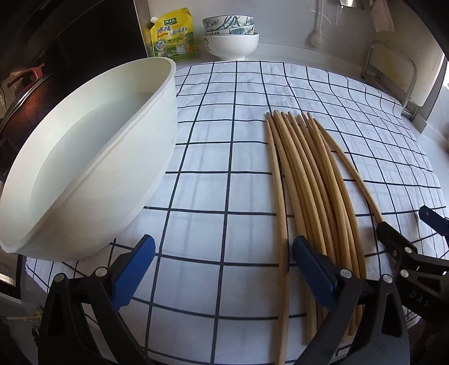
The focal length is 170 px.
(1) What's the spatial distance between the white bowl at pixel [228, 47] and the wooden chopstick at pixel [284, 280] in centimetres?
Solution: 41.6
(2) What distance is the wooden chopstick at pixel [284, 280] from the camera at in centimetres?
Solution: 10.1
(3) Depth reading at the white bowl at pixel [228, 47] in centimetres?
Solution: 28.4
